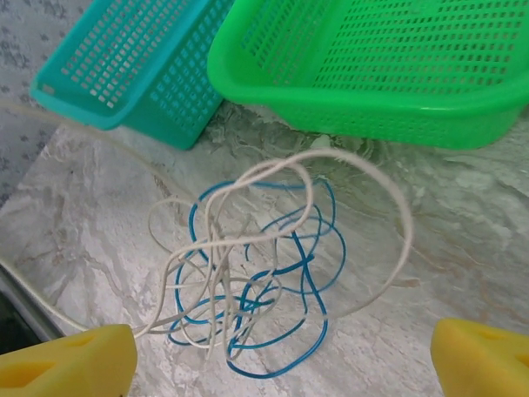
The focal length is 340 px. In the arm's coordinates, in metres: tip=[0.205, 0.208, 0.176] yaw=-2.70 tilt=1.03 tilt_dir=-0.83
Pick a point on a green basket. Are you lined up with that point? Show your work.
Green basket: at (438, 73)
Going straight down, the gripper lands at: (394, 373)
Offset right in the image ≈ 0.080 m
Offset up in the image ≈ 0.227 m
Image right, in the arm's axes = (cos(yaw), sin(yaw)) = (cos(-2.70), sin(-2.70)) = (-0.904, -0.427)
Image up, in the arm's axes = (-sin(yaw), cos(yaw)) = (0.427, -0.904)
Move = offset right × image right + offset up × image up = 0.080 × (-0.904, -0.427) + 0.227 × (0.427, -0.904) = (0.025, -0.239) m
New position = tip + move = (0.205, 0.208) + (0.025, -0.239) = (0.230, -0.031) m
Length of the move = √(0.025² + (-0.239)²) = 0.240 m
Lined up (within 0.02 m)? 0.240 ≥ 0.02, so no
